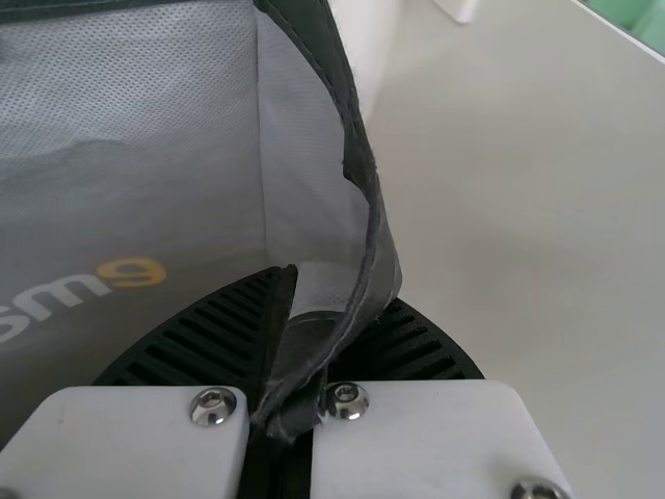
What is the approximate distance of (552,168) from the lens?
252 millimetres

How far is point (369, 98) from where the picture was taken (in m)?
0.395

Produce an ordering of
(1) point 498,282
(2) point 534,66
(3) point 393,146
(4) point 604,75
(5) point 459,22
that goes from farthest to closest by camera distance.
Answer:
(3) point 393,146, (1) point 498,282, (5) point 459,22, (2) point 534,66, (4) point 604,75

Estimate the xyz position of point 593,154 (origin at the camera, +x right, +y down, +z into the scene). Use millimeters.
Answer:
(146, -53, 226)

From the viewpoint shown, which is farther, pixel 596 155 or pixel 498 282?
pixel 498 282

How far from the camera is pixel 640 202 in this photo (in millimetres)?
212

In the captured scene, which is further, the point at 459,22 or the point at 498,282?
the point at 498,282

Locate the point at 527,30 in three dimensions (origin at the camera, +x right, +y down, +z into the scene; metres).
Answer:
(0.114, -0.128, 0.238)

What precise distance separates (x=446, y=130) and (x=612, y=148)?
0.129 meters

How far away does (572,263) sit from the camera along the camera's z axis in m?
0.257

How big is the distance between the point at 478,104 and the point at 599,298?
15.1 centimetres

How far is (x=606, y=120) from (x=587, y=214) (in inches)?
2.14

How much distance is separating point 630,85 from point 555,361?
18.3cm

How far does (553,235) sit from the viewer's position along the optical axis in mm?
263

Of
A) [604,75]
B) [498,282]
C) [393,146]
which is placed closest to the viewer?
[604,75]

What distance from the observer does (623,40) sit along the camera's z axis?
0.650 ft

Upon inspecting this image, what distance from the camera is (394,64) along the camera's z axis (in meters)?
0.355

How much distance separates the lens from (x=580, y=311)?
260 mm

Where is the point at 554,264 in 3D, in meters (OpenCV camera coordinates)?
(0.147, 0.010, 0.269)

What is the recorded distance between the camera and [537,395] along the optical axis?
310mm

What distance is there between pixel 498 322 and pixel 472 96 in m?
0.177

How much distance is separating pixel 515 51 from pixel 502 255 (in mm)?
140

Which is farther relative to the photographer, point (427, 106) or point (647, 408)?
point (427, 106)
